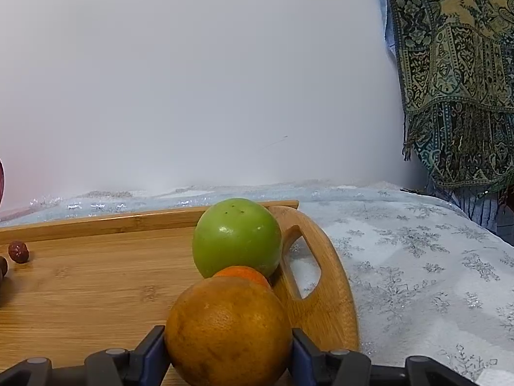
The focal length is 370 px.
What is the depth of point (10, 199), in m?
0.66
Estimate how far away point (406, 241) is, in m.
0.31
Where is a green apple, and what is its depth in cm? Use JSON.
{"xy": [236, 231], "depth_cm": 21.4}
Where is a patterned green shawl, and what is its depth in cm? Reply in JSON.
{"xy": [500, 92], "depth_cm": 47.9}
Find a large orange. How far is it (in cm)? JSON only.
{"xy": [228, 332], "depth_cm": 11.3}
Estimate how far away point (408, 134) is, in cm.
55.5
